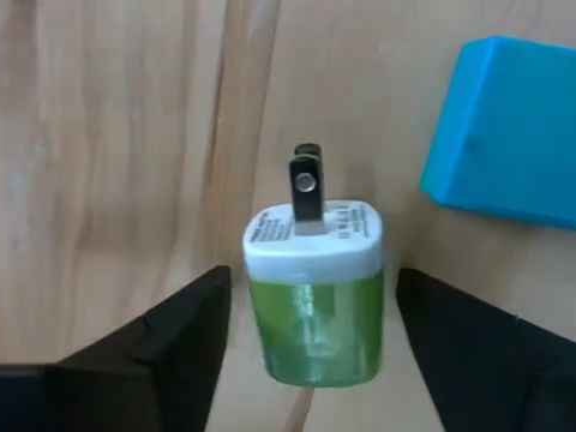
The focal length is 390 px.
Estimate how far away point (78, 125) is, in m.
0.098
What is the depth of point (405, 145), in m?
0.093
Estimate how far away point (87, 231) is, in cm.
10.8
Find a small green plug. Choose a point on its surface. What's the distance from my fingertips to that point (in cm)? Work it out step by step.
Where the fingertips would meet: pixel (314, 287), depth: about 11.0 cm
Small green plug: pixel (315, 294), depth: about 7.4 cm
Ahead = object depth - fingertip depth = 7.4 - 11.0 = -3.6 cm
Right of the fingertips: about -0.3 cm
Down from the fingertips: about -0.5 cm
Total distance = sqrt(ahead^2 + right^2 + down^2) = sqrt((-3.6)^2 + (-0.3)^2 + (-0.5)^2) = 3.6 cm
